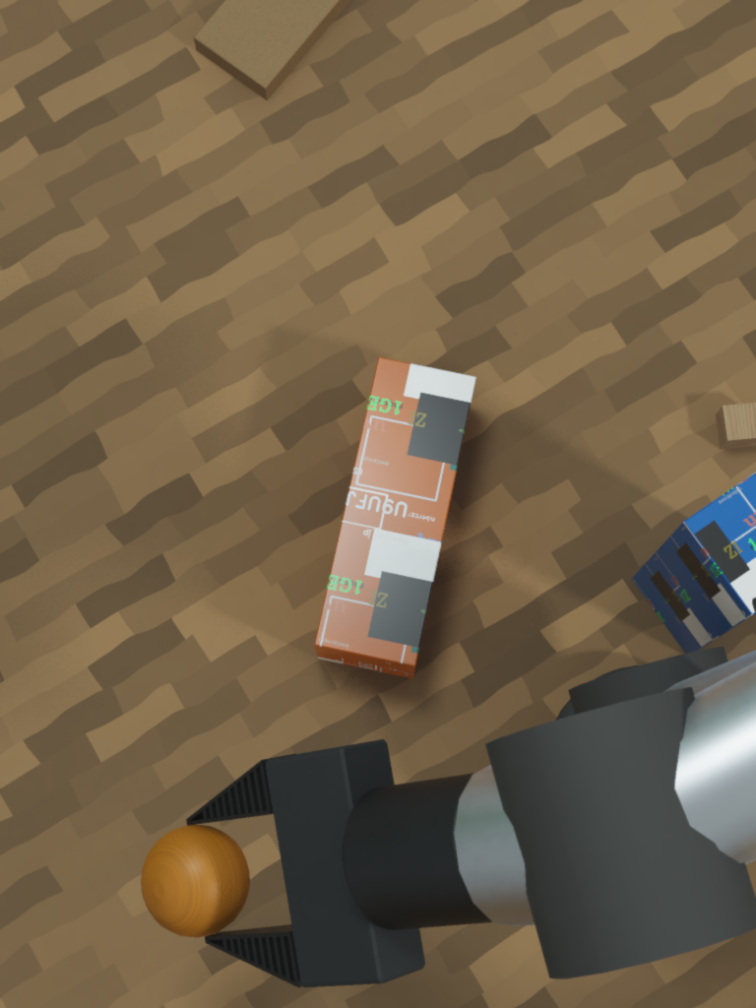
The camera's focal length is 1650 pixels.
Between pixel (x=445, y=631) and pixel (x=727, y=876), which is nearer the lens?
pixel (x=727, y=876)

I'm trying to figure out how much farther back the box at pixel (x=394, y=518) is than pixel (x=586, y=735). Any idea?
385 millimeters

Taking 530 millimeters as the threshold, is pixel (x=346, y=604) beyond it from the camera? Return a boolean.
true

